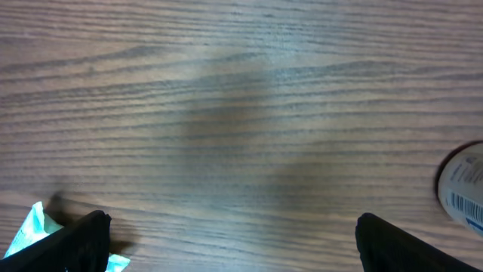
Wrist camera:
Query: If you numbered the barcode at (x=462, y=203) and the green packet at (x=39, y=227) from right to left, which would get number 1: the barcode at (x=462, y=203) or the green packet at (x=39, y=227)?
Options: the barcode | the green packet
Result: the barcode
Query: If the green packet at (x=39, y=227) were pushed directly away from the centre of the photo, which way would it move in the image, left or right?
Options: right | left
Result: left
